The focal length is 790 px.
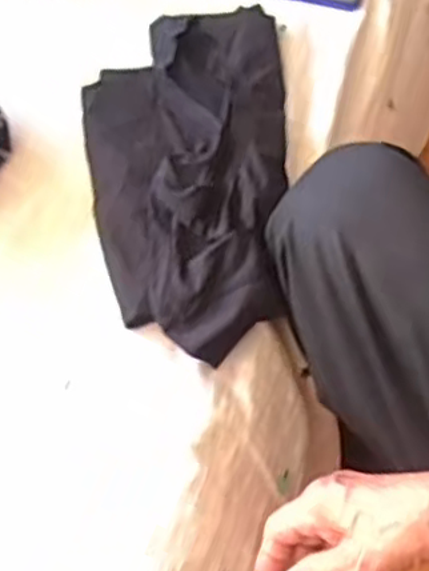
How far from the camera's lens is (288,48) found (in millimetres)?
676

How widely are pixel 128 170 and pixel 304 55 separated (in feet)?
0.605

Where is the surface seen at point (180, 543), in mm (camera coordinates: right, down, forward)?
(-22, 162, 489)

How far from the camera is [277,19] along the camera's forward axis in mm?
704

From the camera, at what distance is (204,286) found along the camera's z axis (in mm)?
537

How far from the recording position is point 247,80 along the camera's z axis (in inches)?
24.75

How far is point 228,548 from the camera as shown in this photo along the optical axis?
510 millimetres

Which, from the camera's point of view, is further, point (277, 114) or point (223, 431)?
point (277, 114)

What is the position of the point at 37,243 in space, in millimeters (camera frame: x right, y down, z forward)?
(-138, -32, 632)

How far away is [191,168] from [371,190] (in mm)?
150

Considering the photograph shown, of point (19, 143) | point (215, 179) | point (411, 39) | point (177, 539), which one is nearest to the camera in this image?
point (177, 539)

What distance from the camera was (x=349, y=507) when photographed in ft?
1.487

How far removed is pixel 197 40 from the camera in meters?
0.651

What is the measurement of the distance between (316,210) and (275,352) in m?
0.117

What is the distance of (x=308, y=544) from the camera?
1.653 ft

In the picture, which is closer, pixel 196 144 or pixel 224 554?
pixel 224 554

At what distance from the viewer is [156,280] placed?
1.783 feet

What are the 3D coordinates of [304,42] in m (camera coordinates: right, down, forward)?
(0.075, -0.200, 0.671)

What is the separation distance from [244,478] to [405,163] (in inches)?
9.08

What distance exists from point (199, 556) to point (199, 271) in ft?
0.616

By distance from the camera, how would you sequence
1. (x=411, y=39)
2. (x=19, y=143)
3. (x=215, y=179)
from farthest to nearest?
(x=411, y=39) > (x=19, y=143) > (x=215, y=179)

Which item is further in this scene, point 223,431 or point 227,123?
point 227,123

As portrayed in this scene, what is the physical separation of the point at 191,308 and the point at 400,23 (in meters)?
0.401
